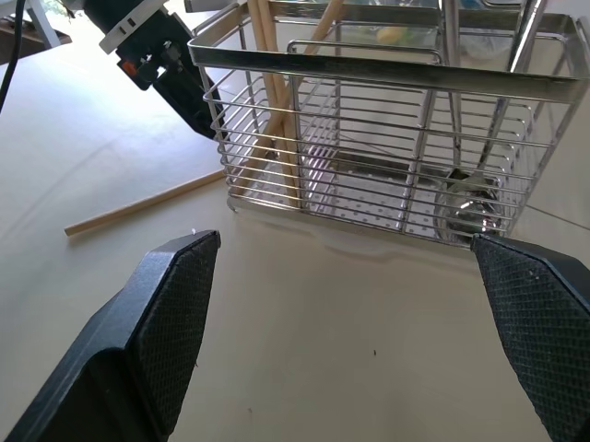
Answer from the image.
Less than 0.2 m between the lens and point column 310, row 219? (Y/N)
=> N
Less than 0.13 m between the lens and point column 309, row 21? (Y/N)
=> N
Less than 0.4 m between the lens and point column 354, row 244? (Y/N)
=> Y
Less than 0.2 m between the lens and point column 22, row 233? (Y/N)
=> N
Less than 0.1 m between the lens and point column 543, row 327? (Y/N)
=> Y
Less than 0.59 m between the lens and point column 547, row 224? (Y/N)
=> Y
